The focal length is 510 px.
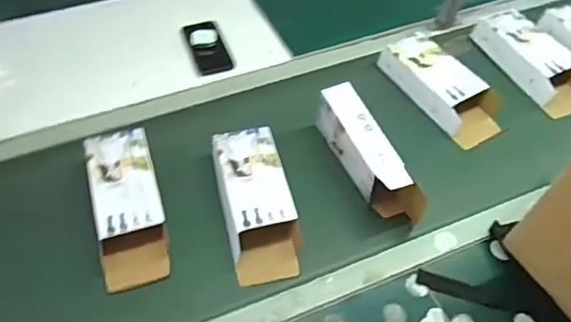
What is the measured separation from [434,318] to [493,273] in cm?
12.4

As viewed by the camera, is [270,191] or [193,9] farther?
[193,9]

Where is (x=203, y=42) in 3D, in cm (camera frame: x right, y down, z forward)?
(-17.1, -24.3, 102.7)

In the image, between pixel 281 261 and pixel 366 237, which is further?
pixel 366 237

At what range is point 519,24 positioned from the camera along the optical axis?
1.06 meters

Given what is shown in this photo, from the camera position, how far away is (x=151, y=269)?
76.1cm

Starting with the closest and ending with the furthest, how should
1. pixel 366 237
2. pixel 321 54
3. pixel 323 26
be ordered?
pixel 366 237, pixel 321 54, pixel 323 26

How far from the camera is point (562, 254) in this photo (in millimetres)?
671

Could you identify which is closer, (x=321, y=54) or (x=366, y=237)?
(x=366, y=237)

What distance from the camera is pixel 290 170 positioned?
0.97m

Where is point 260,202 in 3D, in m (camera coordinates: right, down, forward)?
(-0.040, 0.063, 0.790)

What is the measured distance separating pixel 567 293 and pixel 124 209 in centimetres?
62.0

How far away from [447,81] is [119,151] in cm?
59.9

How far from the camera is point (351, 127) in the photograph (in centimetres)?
83.0

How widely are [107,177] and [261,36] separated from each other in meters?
0.46

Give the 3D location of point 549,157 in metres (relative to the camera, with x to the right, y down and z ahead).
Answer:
(0.492, -0.008, 0.996)

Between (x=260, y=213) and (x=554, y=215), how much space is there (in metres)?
0.39

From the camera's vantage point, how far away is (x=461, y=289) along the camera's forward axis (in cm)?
79.3

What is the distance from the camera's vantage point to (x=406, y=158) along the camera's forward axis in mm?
1033

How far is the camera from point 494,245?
0.82m

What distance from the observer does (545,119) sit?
3.264ft

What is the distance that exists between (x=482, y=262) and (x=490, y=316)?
0.08 meters

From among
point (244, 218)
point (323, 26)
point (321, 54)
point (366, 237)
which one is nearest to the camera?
point (244, 218)
